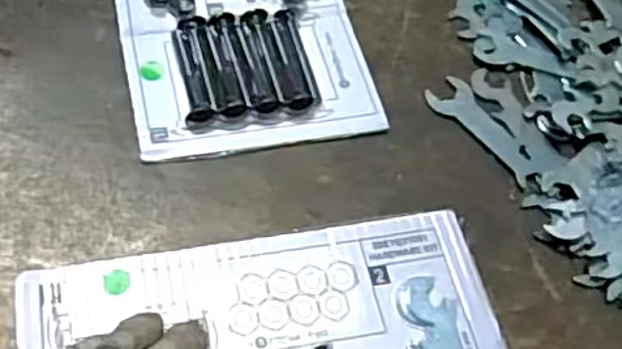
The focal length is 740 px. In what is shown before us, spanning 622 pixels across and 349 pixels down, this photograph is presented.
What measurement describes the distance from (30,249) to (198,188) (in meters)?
0.10

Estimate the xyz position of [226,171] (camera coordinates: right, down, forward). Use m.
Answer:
(-0.050, -0.002, 0.422)

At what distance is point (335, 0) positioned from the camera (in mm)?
490

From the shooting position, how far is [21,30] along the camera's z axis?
0.44m

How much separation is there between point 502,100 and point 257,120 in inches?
6.22

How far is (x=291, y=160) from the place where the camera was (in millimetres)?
433

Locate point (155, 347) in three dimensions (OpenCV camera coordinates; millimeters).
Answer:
(-73, 79, 340)

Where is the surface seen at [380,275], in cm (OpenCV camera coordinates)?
(3.4, 5.2, 40.1)

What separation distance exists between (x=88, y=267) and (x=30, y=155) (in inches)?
3.03

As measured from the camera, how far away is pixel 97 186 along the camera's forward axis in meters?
0.40

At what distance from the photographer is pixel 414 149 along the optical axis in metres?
0.45

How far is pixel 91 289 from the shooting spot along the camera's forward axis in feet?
1.21

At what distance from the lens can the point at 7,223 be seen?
379 mm

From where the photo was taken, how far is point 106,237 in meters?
0.39

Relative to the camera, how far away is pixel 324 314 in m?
0.39

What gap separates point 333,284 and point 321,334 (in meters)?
0.03
